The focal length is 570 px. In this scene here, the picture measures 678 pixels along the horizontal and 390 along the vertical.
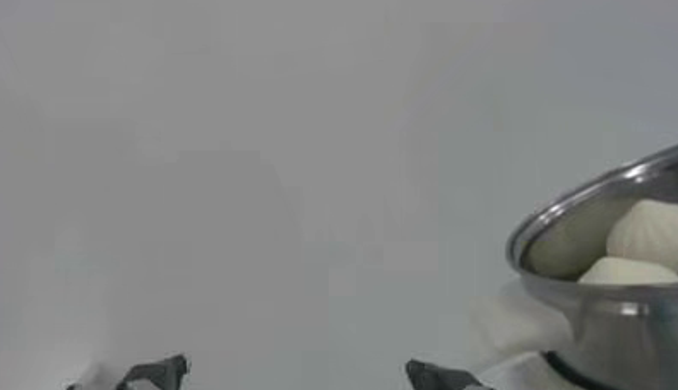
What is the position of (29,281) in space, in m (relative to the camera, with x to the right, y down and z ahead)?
(-0.409, 0.113, 0.699)

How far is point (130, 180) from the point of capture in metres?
0.695

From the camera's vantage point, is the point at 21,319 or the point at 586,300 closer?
the point at 586,300

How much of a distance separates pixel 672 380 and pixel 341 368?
46.6cm

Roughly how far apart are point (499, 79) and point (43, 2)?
56.2 cm

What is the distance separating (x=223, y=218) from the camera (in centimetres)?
70.1

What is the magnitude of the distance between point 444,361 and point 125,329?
41.2 centimetres

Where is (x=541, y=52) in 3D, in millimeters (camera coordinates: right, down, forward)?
(231, -163, 697)

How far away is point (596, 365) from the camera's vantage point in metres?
0.334

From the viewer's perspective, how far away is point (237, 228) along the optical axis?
702mm

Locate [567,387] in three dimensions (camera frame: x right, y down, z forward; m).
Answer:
(0.141, 0.120, 0.361)

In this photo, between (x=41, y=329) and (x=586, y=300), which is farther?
(x=41, y=329)

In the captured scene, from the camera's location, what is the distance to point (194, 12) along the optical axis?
0.686 m

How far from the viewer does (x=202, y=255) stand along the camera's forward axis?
0.703 meters

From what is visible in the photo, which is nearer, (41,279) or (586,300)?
(586,300)

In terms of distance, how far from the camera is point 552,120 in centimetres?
70.2

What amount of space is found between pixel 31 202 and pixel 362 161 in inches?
16.84

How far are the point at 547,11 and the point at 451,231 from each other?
27.5cm

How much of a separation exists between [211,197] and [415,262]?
0.266 meters

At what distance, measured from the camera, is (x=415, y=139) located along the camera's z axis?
27.57 inches

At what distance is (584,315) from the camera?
1.075 feet
